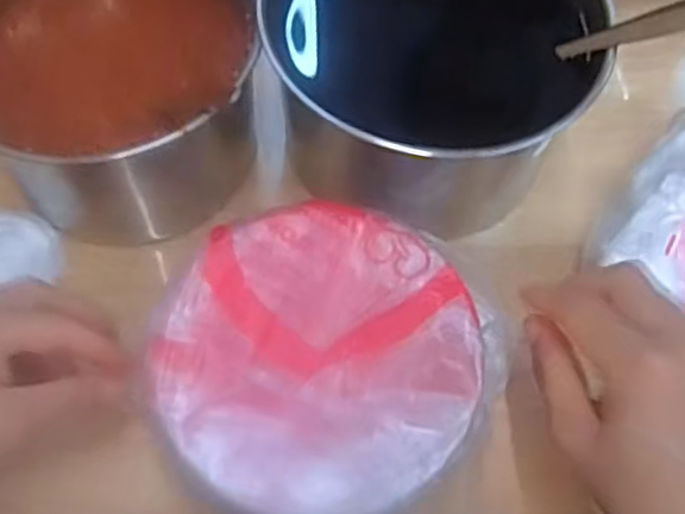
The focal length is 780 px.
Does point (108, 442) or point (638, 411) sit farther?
point (108, 442)

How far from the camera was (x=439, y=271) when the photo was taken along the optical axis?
0.348 m

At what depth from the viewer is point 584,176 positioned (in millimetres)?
463

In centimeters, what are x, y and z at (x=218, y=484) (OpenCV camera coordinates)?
(-4.7, 8.6, 30.5)

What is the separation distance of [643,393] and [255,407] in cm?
15.1

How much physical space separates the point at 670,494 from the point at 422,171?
0.635 ft

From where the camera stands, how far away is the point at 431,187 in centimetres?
41.2

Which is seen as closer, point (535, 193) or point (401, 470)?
point (401, 470)

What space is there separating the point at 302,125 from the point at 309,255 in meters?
0.098

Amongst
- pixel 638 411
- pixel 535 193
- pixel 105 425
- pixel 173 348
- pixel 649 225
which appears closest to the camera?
pixel 638 411

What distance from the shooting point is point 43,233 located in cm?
42.7

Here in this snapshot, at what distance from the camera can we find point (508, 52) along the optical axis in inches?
15.39

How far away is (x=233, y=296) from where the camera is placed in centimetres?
33.8

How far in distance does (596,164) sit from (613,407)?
208 millimetres

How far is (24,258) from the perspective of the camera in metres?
0.424

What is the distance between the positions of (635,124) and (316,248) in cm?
24.0

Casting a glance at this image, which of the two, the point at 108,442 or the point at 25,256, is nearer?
the point at 108,442

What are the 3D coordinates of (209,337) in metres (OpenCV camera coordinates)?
(-0.055, 0.033, 0.330)

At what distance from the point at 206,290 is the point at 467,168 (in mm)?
156

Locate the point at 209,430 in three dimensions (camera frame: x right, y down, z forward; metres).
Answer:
(-0.052, 0.068, 0.316)

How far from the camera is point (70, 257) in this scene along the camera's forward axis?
429mm

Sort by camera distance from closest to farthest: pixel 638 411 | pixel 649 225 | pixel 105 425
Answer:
pixel 638 411 → pixel 105 425 → pixel 649 225

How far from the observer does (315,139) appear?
41.8cm
